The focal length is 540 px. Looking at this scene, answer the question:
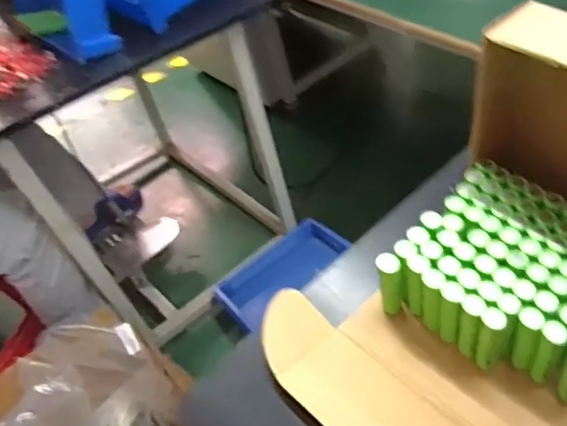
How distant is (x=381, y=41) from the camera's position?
6.723 ft

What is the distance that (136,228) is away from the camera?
161.3 cm

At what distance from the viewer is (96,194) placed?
4.702 feet

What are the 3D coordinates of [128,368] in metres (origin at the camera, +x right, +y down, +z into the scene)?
(-0.283, 0.299, 1.132)

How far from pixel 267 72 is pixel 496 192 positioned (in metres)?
1.513

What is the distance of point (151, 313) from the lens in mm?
1442

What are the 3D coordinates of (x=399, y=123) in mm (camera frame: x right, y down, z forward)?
(482, -363, 2135)

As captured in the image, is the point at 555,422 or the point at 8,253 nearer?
the point at 555,422

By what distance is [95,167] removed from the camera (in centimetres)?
225.4

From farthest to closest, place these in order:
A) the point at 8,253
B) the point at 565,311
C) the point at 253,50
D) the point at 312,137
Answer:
1. the point at 312,137
2. the point at 253,50
3. the point at 8,253
4. the point at 565,311

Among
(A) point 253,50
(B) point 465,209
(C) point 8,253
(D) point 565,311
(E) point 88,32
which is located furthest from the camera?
(A) point 253,50

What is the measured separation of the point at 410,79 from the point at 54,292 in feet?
4.981

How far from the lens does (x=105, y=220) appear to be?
158.4cm

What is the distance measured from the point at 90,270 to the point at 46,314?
0.129 metres

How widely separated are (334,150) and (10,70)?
129.5 cm

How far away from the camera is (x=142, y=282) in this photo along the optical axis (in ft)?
4.877

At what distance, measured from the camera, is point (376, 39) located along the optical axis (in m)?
2.045

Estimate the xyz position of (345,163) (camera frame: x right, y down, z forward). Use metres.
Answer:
(0.254, -0.190, 2.075)

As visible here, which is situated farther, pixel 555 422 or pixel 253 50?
pixel 253 50

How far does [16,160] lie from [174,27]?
1.078 feet

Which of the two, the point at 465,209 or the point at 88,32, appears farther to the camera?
the point at 88,32

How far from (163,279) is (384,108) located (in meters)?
1.073

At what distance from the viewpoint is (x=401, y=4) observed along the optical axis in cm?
229.4
